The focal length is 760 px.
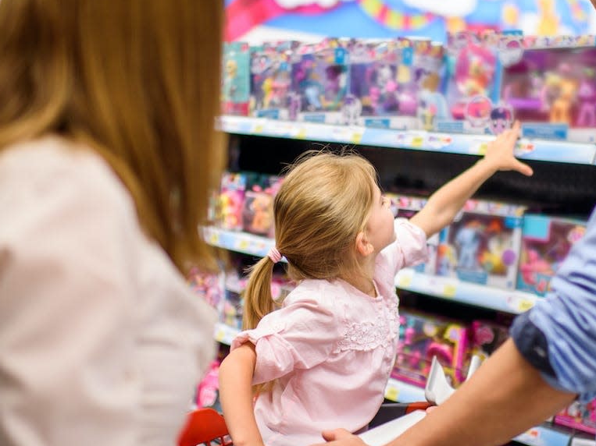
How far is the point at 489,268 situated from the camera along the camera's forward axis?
2.20 metres

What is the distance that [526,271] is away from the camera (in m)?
2.14

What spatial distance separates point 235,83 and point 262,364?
1851 mm

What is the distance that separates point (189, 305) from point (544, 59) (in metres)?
1.62

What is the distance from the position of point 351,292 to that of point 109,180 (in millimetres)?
977

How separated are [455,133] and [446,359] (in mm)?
730

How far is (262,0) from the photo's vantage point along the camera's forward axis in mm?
5694

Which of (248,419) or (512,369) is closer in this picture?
(512,369)

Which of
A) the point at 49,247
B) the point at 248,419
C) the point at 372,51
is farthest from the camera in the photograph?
the point at 372,51

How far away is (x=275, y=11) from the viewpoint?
227 inches

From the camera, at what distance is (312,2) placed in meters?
5.89

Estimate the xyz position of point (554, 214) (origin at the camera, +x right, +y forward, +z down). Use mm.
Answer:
(745, 2171, -24)

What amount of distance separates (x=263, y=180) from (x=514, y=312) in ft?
3.91

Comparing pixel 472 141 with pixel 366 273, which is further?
pixel 472 141

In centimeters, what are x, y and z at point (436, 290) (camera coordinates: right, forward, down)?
(40, 220, 20)

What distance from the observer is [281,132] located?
2609 mm

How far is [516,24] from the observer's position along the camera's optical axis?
7370 millimetres

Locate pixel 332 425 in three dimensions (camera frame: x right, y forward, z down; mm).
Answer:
(69, 1510, 402)

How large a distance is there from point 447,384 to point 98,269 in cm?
100

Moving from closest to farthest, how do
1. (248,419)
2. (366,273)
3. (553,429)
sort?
1. (248,419)
2. (366,273)
3. (553,429)

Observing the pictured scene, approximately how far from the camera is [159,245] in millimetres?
784

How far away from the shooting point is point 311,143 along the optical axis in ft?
10.1
